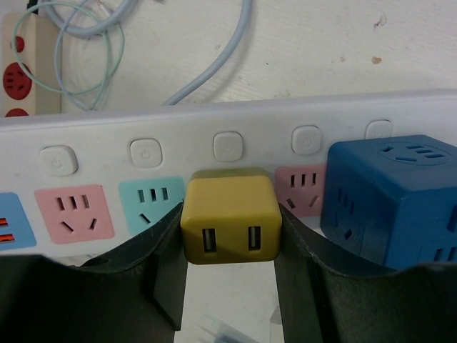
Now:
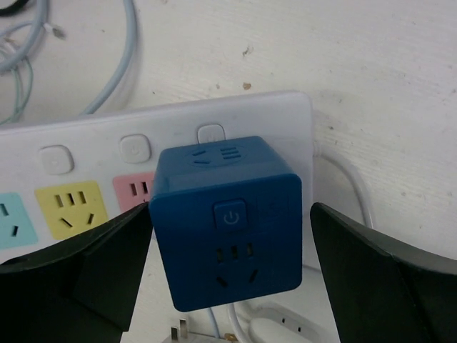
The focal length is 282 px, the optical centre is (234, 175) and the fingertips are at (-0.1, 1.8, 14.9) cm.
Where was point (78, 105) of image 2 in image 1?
[178, 75]
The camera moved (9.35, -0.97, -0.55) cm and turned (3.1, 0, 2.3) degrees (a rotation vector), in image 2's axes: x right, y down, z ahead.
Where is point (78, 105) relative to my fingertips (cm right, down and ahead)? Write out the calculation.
Same point in image 1: (178, 75)
Lens distortion: small
With the camera's turn undone = (178, 75) rotated by (-3.1, 0, -2.3) degrees = (175, 94)
Shift in x = 175 - 78 = 97 px
Pixels from centre = 175 - 234 = -59 px
Depth = (focal length * move right - pixels from centre * move ahead) / shift = (282 * 9.35 - (-59) * (-0.55)) / 97 = (2636.7 - 32.45) / 97 = 2604.25 / 97 = 26.8 cm
Right of the camera ~ -14.9 cm
Down from the camera ~ -6.8 cm
Offset = (right, down, depth) - fingertips = (-14.9, -6.8, 26.8) - (-0.1, 1.8, 14.9) = (-14.8, -8.6, 11.9) cm
Would the fingertips close on that exact spot? no
